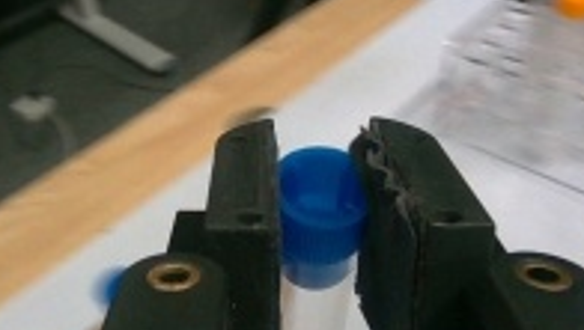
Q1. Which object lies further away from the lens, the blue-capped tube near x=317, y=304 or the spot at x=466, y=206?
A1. the blue-capped tube near x=317, y=304

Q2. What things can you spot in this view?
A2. Black gripper jaws, a blue-capped tube, a clear plastic rack-like object, something orange, a blurry blue object, a white surface with a wooden edge, and a grey furniture leg on the floor.

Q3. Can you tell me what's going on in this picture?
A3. A black two-jawed gripper is around a tube with a blue cap, above a white surface with a wooden edge.

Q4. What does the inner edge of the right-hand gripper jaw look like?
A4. Rough, torn and ragged

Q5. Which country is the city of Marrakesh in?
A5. Morocco

